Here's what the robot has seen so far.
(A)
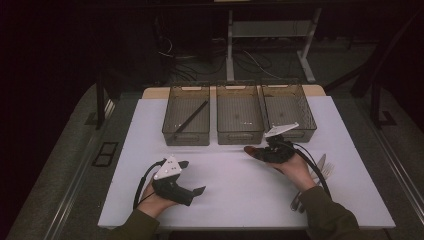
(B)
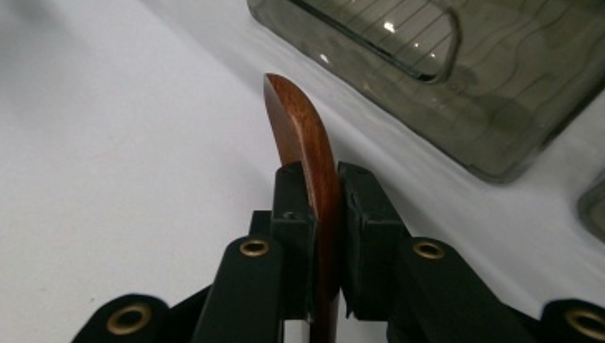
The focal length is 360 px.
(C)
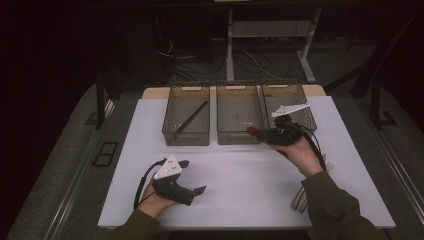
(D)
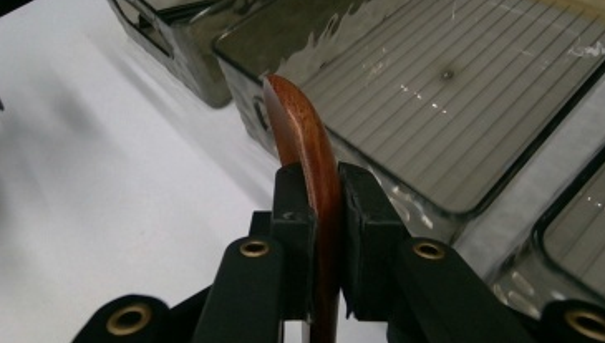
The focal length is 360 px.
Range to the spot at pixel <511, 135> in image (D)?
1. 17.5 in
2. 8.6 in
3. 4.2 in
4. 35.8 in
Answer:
2.
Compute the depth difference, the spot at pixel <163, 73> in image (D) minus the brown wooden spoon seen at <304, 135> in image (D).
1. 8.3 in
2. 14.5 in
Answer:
1.
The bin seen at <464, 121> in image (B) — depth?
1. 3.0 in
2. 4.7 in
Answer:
2.
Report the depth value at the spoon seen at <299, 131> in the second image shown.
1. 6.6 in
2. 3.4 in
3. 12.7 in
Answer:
2.
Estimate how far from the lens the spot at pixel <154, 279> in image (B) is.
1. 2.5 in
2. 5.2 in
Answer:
2.
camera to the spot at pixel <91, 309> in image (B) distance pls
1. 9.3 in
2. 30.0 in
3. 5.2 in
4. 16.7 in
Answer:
3.
